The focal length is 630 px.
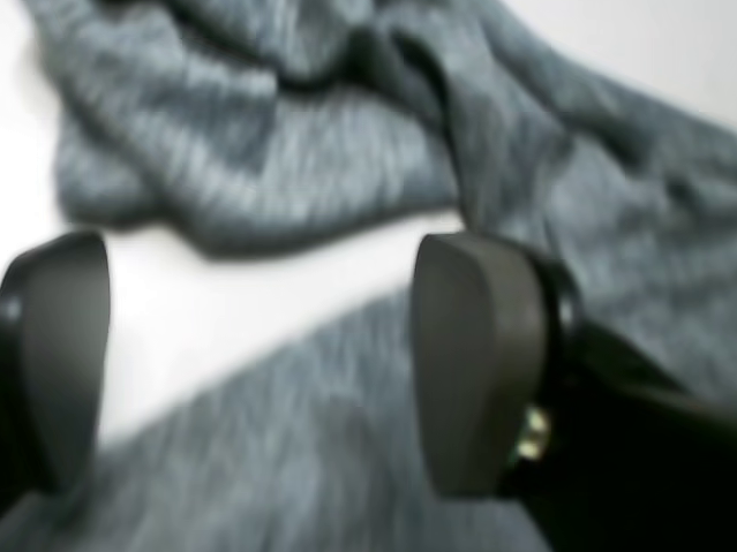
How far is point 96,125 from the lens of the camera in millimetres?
145

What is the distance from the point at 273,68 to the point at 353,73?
0.083 feet

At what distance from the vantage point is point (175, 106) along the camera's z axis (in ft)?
0.501

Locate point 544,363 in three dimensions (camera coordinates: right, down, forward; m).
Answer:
(0.022, 0.011, 0.083)

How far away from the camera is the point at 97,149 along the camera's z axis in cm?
14.4

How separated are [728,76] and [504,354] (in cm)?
24.6

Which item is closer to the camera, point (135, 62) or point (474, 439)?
point (474, 439)

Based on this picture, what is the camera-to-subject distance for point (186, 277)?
0.485 feet

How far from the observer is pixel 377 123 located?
0.180 m

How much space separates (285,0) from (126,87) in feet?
0.187

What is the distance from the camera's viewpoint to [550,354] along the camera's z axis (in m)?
0.083

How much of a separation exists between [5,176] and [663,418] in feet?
0.446

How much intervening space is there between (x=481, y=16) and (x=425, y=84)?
34 millimetres

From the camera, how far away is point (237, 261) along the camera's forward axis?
0.507ft

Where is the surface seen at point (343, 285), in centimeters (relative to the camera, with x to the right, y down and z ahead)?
(-0.7, 0.3, 16.5)

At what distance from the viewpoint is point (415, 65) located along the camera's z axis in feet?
0.614

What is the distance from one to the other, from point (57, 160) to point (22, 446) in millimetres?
85

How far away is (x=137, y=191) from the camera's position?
14.5cm

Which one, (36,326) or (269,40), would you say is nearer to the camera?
(36,326)

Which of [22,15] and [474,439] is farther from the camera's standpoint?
[22,15]

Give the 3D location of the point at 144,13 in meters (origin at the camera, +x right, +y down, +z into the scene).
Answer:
(-0.059, -0.069, 0.162)
